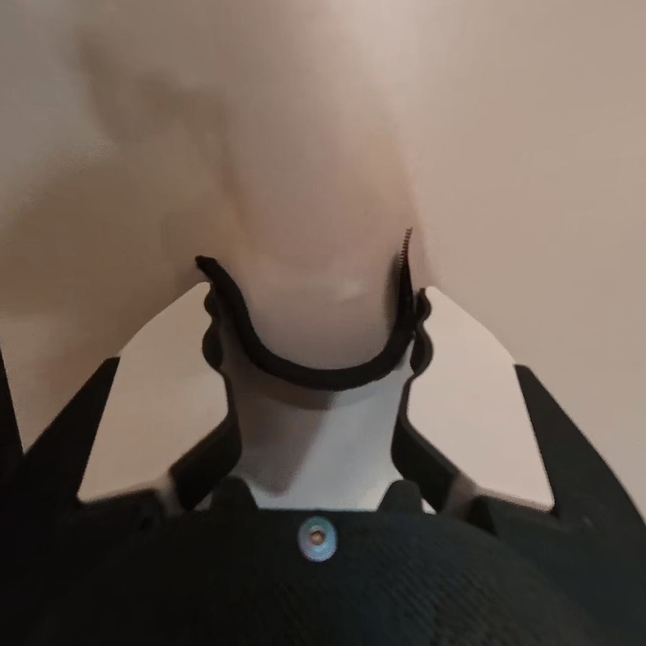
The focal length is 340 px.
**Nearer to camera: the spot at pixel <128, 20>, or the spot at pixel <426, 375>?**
In the depth comparison of the spot at pixel <128, 20> and the spot at pixel <426, 375>, the closer one is the spot at pixel <426, 375>.

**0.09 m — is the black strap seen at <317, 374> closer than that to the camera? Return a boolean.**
False

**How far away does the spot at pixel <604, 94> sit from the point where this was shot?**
The spot at pixel <604, 94> lies at roughly 0.134 m from the camera.

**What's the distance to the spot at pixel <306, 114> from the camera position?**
The image puts the spot at pixel <306, 114> at a depth of 0.134 m.

